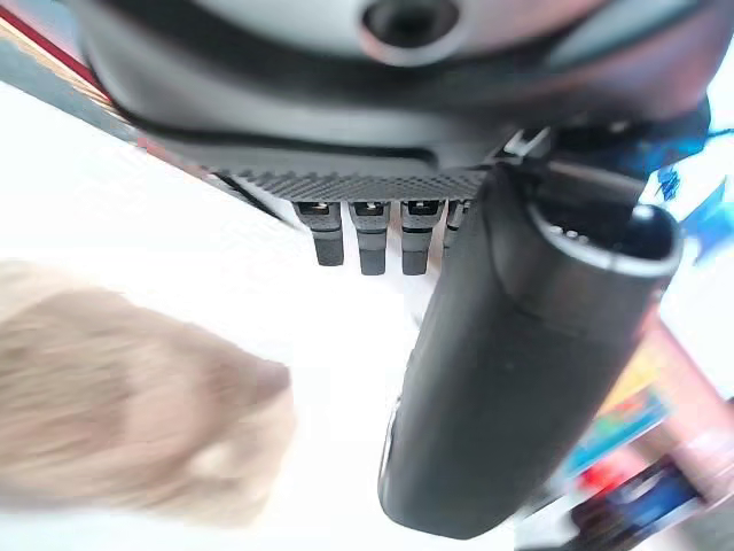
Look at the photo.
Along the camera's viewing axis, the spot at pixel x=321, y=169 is 6.3 centimeters out.
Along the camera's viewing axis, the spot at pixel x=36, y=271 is 15.5 centimeters out.
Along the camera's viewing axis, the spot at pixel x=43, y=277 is 15.6 centimeters out.
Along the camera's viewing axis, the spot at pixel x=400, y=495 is 8.9 centimeters out.
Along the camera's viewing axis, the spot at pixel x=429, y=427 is 7.4 centimeters out.
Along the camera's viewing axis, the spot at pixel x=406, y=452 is 8.3 centimeters out.
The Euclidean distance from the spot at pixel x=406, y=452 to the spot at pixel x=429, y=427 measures 1.4 centimeters.
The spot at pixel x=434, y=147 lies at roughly 5.4 centimeters from the camera.
